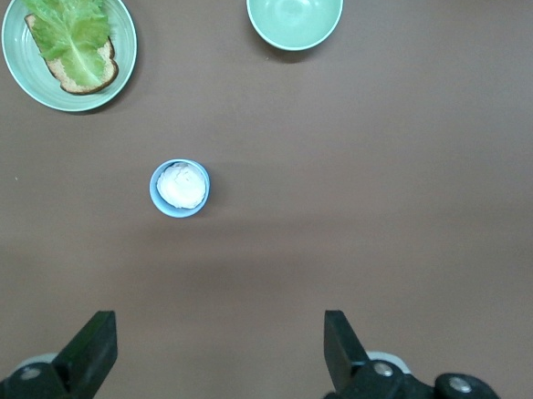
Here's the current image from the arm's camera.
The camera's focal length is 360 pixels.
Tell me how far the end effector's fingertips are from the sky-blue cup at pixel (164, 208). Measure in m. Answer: 0.378 m
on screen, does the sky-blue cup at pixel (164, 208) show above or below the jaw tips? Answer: above
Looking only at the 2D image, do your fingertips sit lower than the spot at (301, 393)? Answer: no
